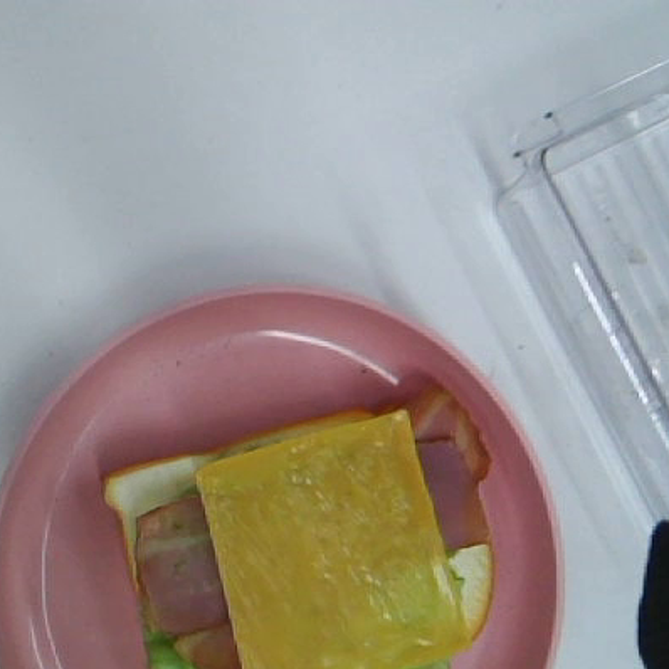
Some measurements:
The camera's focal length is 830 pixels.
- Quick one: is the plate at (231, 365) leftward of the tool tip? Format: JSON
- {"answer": true}
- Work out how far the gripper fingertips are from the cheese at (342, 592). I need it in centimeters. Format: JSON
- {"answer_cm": 18.3}
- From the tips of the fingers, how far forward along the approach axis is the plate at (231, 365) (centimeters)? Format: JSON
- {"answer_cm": 20.0}
